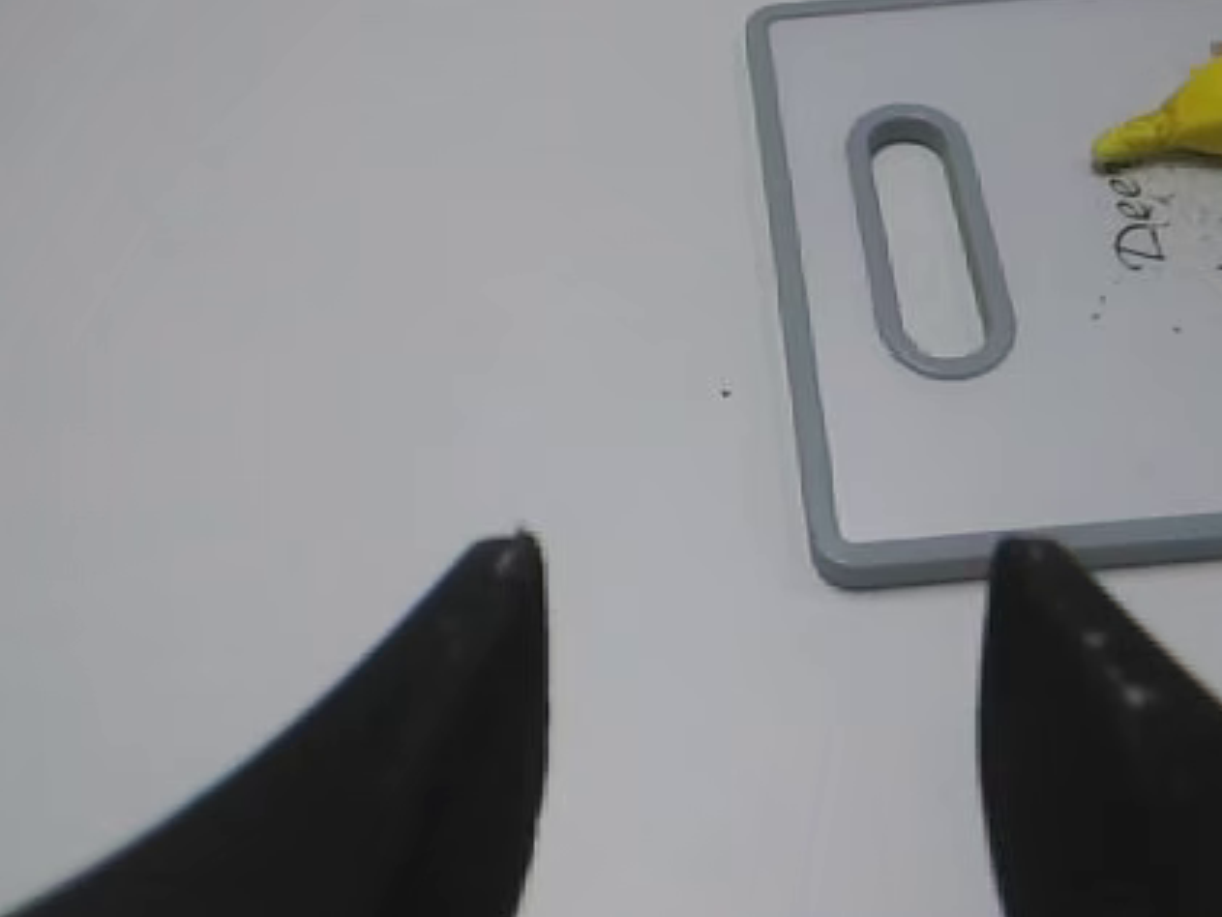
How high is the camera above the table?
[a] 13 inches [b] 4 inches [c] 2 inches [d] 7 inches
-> [a]
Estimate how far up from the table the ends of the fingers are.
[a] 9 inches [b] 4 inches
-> [a]
